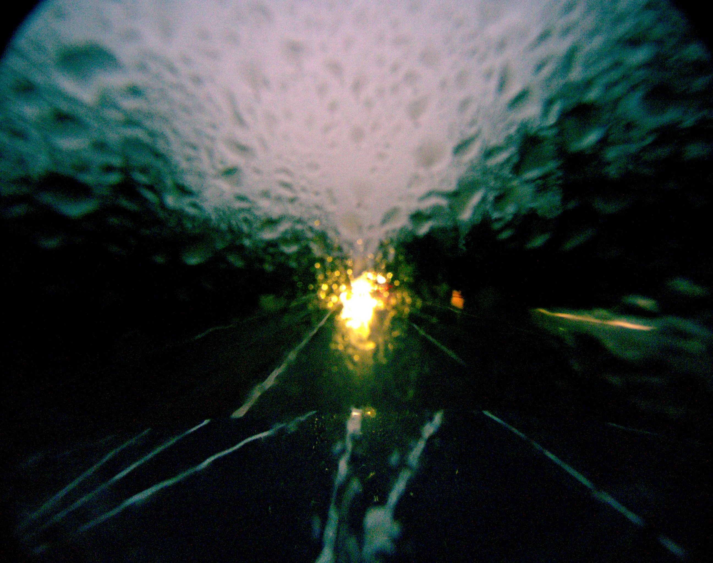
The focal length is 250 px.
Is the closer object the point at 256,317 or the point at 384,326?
the point at 384,326

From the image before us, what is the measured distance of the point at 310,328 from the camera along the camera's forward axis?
9710 millimetres

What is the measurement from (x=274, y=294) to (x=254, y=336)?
18.5 metres

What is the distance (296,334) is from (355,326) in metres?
2.20

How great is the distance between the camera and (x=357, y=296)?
32.2 metres

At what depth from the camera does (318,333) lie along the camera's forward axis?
8675 millimetres

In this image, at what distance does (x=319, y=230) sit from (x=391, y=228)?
22.7 meters

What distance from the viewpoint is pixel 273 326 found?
34.8 feet

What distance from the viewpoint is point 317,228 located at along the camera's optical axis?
218 feet

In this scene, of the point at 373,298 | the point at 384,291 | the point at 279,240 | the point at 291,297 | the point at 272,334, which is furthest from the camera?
the point at 384,291

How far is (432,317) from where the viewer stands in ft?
37.0

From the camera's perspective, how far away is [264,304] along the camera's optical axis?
22841 millimetres

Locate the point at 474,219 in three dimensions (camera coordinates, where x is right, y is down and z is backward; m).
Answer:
(20.86, -11.48, -44.63)

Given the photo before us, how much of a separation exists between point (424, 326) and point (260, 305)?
1641 centimetres

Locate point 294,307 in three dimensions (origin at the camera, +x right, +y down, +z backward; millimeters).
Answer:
(-4934, 1779, -19531)

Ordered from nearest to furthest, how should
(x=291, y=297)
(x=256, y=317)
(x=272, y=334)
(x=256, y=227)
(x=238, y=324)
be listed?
(x=272, y=334)
(x=238, y=324)
(x=256, y=317)
(x=291, y=297)
(x=256, y=227)

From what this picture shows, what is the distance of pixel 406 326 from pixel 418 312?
4.32 metres

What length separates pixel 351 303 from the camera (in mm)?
20247

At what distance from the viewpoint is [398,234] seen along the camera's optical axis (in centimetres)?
7541

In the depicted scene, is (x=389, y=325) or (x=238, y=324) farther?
(x=238, y=324)

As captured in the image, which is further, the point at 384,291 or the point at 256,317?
the point at 384,291

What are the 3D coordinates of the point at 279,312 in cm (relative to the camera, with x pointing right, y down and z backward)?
(-503, 181, -1610)

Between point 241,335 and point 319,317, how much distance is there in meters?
4.43
